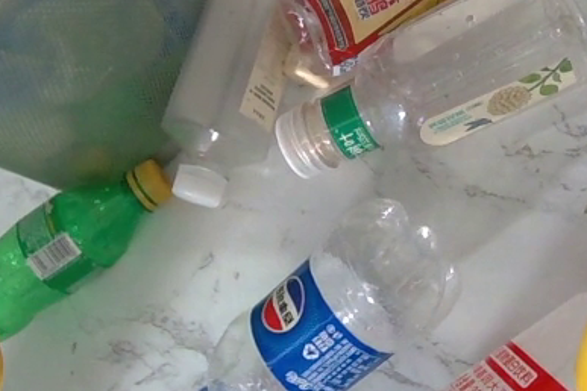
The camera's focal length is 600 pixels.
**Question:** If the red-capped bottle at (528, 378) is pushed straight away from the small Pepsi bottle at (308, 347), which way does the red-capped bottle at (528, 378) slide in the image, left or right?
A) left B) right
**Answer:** B)

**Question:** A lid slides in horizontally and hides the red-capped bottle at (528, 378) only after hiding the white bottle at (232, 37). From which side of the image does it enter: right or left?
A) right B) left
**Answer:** B)

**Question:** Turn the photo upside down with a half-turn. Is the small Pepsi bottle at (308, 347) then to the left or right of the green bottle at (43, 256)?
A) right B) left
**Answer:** B)

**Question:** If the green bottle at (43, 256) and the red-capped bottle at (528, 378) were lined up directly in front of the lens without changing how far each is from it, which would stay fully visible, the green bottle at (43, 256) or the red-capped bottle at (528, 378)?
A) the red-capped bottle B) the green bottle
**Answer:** A)

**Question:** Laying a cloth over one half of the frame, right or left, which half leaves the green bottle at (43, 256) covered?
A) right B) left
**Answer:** B)

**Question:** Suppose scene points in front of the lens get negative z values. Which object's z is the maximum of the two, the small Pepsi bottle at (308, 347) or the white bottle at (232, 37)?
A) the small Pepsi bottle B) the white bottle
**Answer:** A)

